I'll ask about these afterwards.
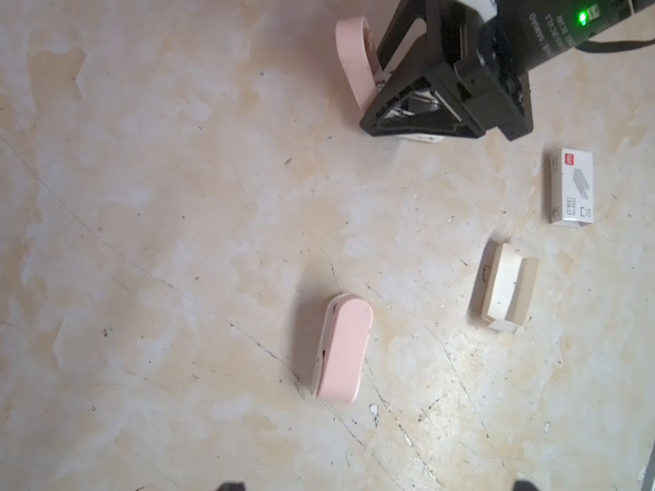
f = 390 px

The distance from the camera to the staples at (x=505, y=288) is 28.8 cm.
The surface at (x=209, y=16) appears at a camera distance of 28.6 cm.
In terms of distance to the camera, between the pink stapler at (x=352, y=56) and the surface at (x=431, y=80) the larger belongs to the pink stapler at (x=352, y=56).
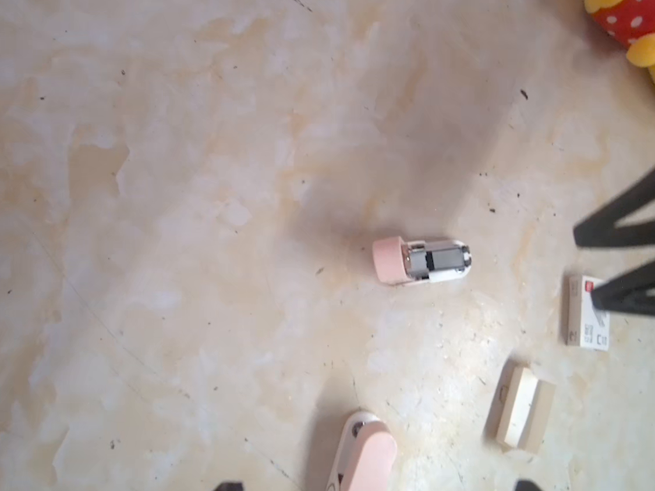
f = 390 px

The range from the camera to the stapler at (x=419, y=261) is 26.0 cm.
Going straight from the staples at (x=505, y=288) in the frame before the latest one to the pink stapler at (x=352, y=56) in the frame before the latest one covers 18.8 cm.
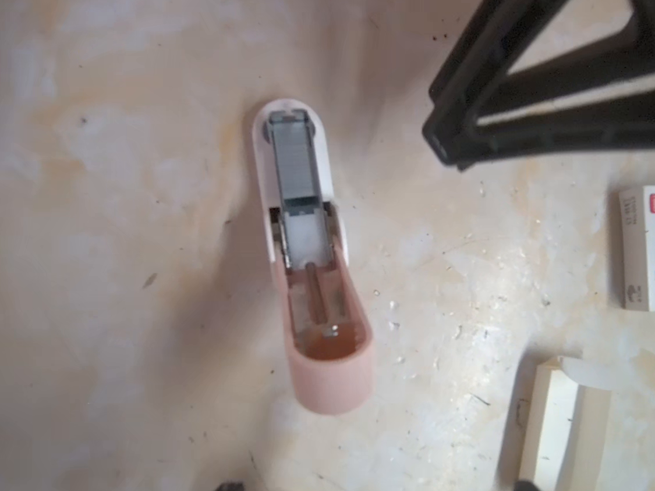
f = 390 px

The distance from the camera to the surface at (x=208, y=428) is 15.3 cm.
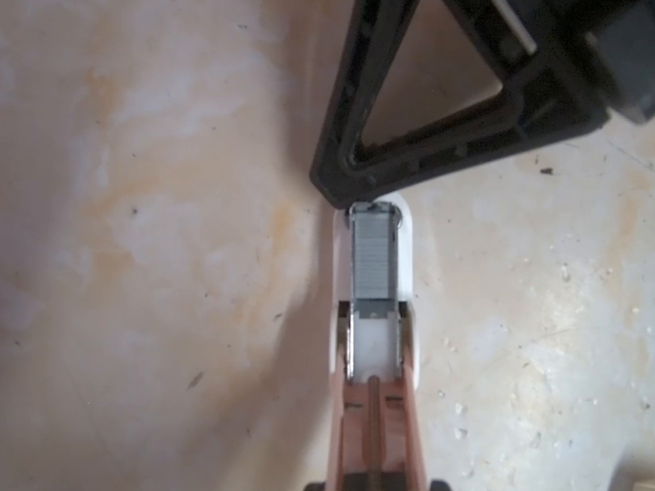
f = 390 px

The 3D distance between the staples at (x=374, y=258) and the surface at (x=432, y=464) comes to 7.4 cm.
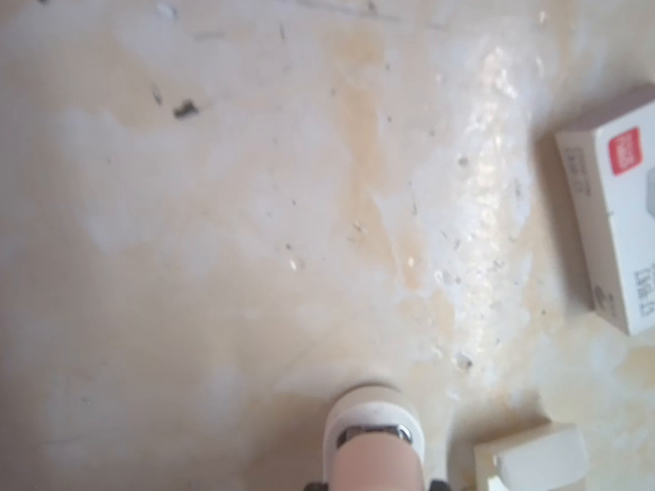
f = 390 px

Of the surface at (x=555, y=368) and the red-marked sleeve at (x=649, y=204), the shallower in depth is the red-marked sleeve at (x=649, y=204).
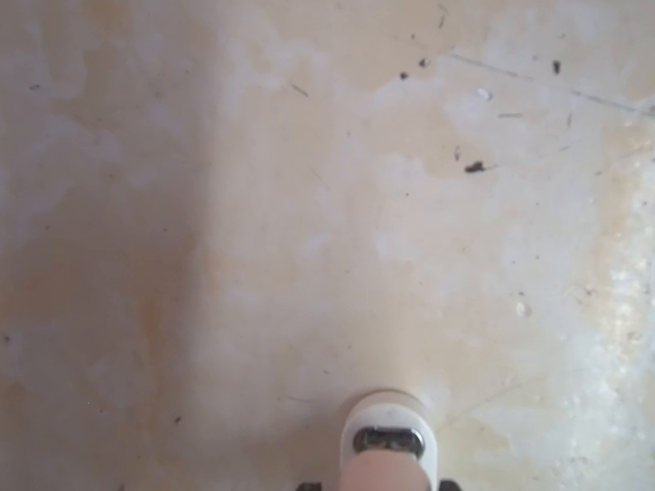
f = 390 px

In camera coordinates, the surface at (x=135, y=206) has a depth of 12.1 cm.
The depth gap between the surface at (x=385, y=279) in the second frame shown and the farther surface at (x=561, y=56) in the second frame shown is 8.3 cm.
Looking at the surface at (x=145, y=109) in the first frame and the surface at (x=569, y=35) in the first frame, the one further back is the surface at (x=145, y=109) in the first frame.
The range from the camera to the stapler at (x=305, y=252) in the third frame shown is 14.5 cm.
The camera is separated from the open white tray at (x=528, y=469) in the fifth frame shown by 10.1 cm.
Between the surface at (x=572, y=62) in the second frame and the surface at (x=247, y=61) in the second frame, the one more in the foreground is the surface at (x=247, y=61) in the second frame.
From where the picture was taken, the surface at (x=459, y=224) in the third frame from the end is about 14.3 cm away.
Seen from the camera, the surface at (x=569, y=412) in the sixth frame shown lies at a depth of 10.1 cm.
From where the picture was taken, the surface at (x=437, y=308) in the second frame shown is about 28.0 cm away.
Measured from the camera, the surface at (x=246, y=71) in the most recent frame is 11.1 cm away.
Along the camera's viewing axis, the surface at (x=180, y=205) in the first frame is 26.7 cm out.
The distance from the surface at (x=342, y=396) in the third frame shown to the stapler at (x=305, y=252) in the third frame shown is 6.1 cm.
